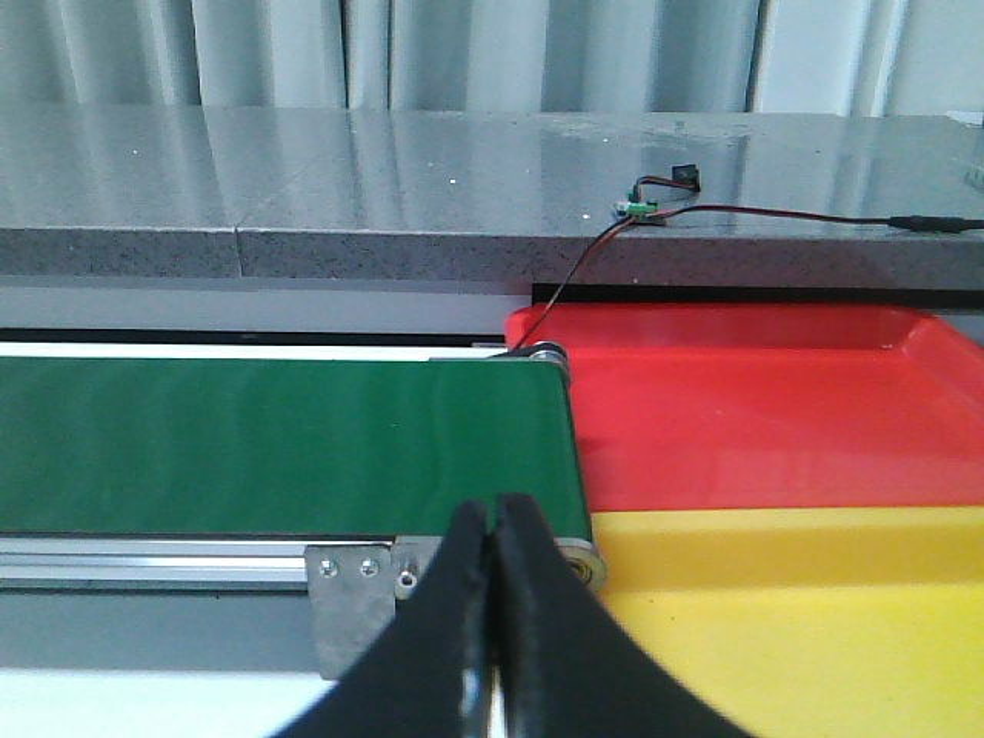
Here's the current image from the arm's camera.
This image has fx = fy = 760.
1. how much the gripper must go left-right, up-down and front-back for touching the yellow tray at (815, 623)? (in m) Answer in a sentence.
For the jaws to reach the yellow tray at (815, 623), they need to travel 0.142 m to the right, 0.162 m down and 0.179 m forward.
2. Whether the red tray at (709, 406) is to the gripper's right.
Yes.
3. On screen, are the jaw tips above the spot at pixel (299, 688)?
Yes.
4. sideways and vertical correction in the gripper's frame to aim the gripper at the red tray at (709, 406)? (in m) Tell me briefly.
You'd move 0.145 m to the right and 0.145 m down.
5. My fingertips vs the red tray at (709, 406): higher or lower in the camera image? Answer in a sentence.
In the camera image, the fingertips appear lower than the red tray at (709, 406).
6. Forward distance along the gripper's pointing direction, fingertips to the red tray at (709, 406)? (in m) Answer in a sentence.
To be level with the red tray at (709, 406), the gripper must still advance 0.373 m.
